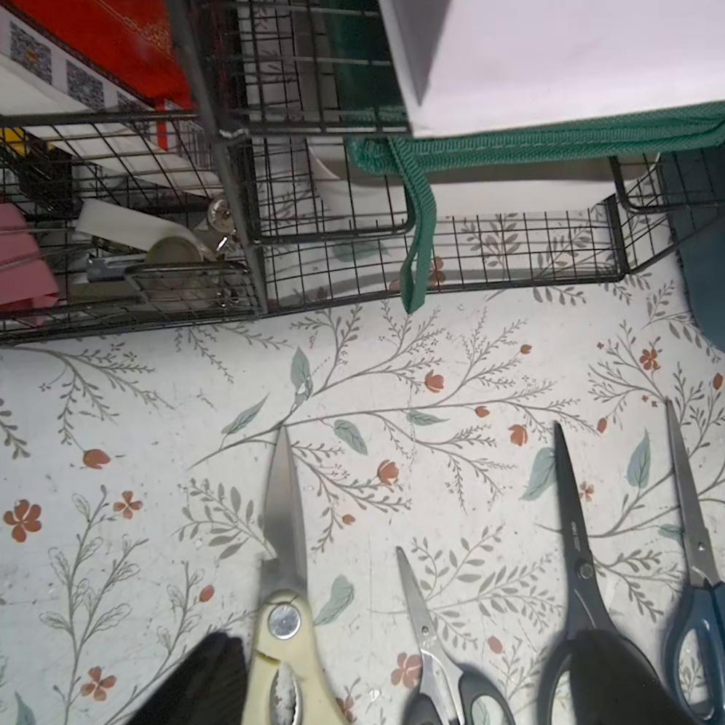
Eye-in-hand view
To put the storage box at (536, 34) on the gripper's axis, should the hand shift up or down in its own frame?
Up.

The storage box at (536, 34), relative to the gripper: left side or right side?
Right.

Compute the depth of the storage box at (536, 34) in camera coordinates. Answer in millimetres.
111 mm.

